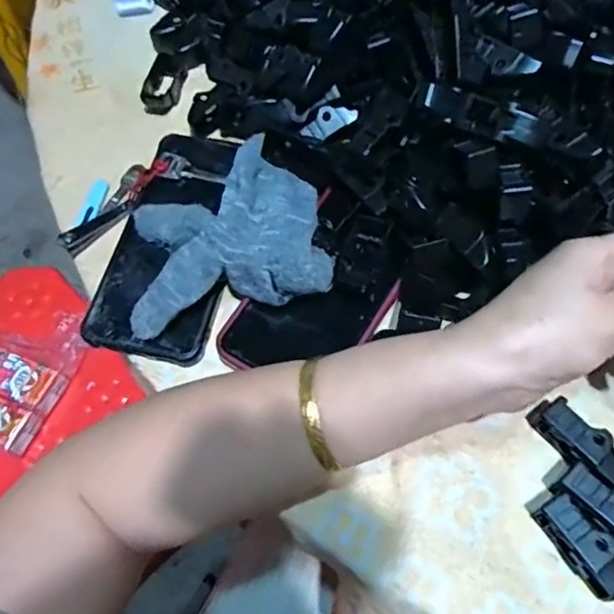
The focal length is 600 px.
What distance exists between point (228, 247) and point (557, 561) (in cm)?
23.7

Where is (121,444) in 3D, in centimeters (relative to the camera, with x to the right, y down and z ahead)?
(-8.9, 6.6, 28.7)

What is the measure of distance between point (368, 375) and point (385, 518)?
0.090 m

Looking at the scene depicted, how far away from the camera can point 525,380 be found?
24.8 centimetres

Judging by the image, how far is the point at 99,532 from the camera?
0.889 feet

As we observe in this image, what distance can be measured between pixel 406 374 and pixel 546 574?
0.445 feet

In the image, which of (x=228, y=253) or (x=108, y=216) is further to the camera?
(x=108, y=216)

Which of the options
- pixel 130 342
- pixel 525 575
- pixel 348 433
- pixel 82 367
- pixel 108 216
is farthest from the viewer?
pixel 82 367

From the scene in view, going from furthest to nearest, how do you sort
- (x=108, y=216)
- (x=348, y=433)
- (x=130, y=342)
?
(x=108, y=216) → (x=130, y=342) → (x=348, y=433)

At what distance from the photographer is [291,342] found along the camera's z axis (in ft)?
1.158

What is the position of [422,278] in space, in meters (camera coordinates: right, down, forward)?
(0.068, -0.017, 0.354)

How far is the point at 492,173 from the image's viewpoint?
0.332 m

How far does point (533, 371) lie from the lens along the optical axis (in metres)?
0.246

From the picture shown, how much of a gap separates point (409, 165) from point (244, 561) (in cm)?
42.0

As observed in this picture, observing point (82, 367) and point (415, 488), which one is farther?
point (82, 367)

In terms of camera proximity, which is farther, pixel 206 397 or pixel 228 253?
pixel 228 253

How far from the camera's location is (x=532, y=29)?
348mm

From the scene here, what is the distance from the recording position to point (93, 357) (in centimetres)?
71.6

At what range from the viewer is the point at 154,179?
403mm

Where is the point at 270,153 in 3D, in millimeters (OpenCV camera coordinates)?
(-24, -101, 391)

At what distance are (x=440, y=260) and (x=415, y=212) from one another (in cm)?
3.2

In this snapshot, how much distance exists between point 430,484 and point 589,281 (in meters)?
0.133

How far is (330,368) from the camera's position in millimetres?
279
